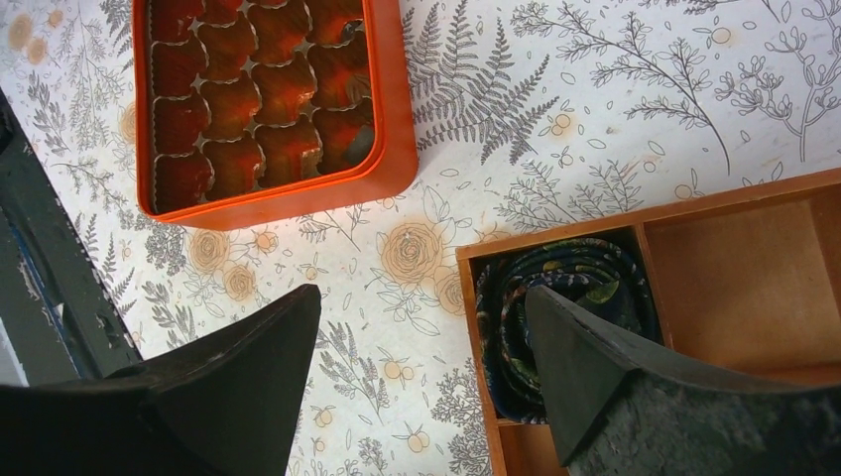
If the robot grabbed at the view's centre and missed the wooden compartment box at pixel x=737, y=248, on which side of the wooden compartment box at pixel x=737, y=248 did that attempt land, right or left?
left
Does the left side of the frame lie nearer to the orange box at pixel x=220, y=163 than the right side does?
yes
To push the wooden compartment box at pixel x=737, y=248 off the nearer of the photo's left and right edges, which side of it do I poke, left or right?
left
